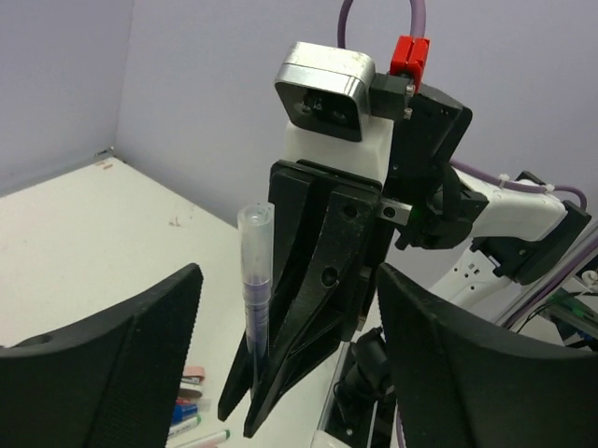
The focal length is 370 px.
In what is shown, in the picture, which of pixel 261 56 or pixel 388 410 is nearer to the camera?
pixel 388 410

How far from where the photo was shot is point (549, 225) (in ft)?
1.352

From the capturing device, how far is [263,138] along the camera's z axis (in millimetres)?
820

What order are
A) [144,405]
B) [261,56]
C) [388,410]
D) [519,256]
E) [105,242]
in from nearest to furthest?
1. [144,405]
2. [519,256]
3. [388,410]
4. [105,242]
5. [261,56]

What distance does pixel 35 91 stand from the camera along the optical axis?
26.56 inches

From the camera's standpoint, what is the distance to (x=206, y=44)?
0.770 metres

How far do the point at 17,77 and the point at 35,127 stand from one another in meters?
0.107

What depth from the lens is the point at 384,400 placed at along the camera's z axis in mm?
656

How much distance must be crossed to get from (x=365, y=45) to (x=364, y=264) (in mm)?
587

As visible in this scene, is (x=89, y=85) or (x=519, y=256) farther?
(x=89, y=85)

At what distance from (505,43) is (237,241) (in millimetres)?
649

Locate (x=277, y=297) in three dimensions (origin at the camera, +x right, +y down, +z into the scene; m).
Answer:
(-0.014, 0.036, 0.185)

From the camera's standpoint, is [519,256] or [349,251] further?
[519,256]

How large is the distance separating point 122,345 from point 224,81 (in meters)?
0.800

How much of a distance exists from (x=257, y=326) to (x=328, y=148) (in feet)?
0.318

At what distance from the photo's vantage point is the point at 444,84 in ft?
2.159

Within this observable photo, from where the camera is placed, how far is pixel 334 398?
0.617 metres

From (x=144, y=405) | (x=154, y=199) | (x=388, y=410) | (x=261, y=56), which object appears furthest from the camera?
(x=154, y=199)

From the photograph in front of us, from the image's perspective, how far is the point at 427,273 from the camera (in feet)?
2.733

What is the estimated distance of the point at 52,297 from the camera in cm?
56.5

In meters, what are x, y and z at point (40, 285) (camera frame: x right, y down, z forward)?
(-0.420, 0.093, 0.573)

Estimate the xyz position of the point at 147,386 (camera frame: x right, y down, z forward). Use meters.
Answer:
(-0.042, 0.043, 0.096)

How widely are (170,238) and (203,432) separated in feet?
1.319
